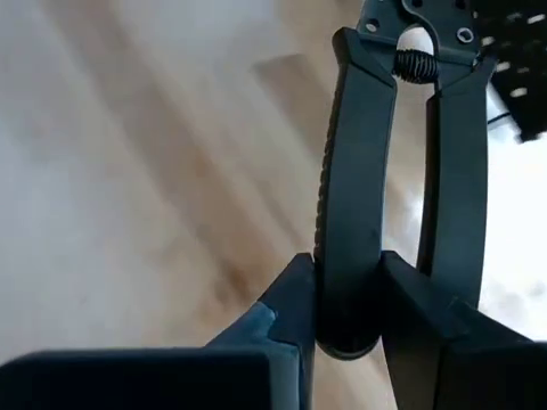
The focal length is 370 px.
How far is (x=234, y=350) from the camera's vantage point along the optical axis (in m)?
0.037

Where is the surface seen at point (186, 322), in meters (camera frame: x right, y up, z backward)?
(-0.036, -0.050, -0.160)

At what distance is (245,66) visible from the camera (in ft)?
0.732

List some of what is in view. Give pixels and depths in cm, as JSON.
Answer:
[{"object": "pliers", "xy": [348, 298], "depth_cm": 9.2}]

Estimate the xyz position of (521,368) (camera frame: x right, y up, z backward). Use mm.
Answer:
(27, -18, -37)

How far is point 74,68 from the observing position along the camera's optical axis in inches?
7.23

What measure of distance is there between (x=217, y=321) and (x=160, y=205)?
2.30 inches

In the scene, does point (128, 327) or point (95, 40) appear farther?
point (95, 40)

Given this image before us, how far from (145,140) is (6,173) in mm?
55

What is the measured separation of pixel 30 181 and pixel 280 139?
0.391 ft

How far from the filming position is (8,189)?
0.510ft

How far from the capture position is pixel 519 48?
0.879ft

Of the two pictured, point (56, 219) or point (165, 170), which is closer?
point (56, 219)

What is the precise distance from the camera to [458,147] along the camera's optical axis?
10.1 centimetres

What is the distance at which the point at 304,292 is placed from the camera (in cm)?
7.8

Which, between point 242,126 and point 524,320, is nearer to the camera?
point 242,126

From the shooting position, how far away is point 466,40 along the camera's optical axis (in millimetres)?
108

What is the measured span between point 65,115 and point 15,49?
37 mm
